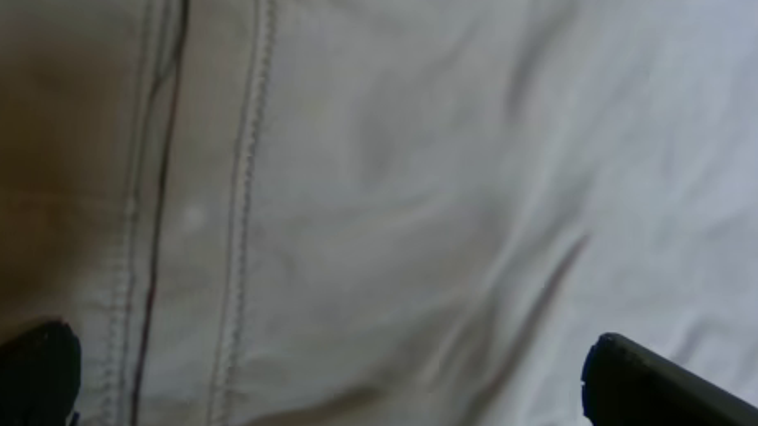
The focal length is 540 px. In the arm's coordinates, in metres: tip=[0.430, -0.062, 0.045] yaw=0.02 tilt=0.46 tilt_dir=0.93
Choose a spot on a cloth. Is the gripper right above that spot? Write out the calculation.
Cloth: at (351, 114)
Where the gripper would land: (274, 267)
Error right in the image ≈ 0.022 m
Error up in the image ≈ 0.043 m
Image right, in the arm's axes = (cos(yaw), sin(yaw)) = (cos(0.02), sin(0.02)) = (1.000, 0.020)
Image up, in the arm's axes = (-sin(yaw), cos(yaw)) = (-0.020, 1.000)
Move = error right × image right + error up × image up = 0.022 × (1.000, 0.020) + 0.043 × (-0.020, 1.000) = (0.021, 0.043) m
Goal = tip + move = (0.430, -0.062) + (0.021, 0.043) = (0.451, -0.019) m
Length of the move = √(0.021² + 0.043²) = 0.048 m
Lined up (within 0.02 m)? 0.048 ≥ 0.02, so no
